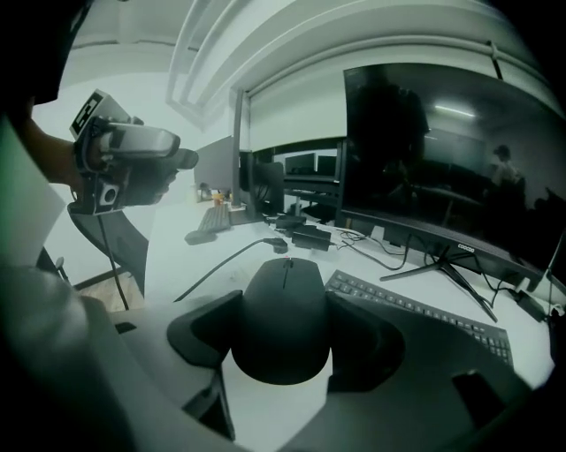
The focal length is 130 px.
i need the depth for the black mouse @ [284, 317]
In m, please. Tell me briefly.
The z-distance from the camera to the black mouse @ [284, 317] is 0.078 m.
i need the depth for point [219, 116]
In m, please. Tell me briefly.
The z-distance from the camera to point [219, 116] is 1.045 m.
i need the depth for point [391, 223]
In m, please. Tell me briefly.
The z-distance from the camera to point [391, 223] is 0.249 m.
i need the depth for point [188, 296]
In m, please. Tell me briefly.
The z-distance from the camera to point [188, 296] is 0.209 m.
i need the depth for point [338, 247]
In m, please. Tell me briefly.
The z-distance from the camera to point [338, 247] is 0.369 m.
i need the depth for point [319, 181]
In m, please. Tell me briefly.
The z-distance from the camera to point [319, 181] is 0.872 m.
what is distance of point [374, 256] to the camera
In m, please. Tell me briefly.
Point [374, 256] appears at a camera distance of 0.320 m.
Camera-to-point [189, 190] range in m? Tell me briefly.
The distance between the lens and point [189, 190] is 1.019 m.
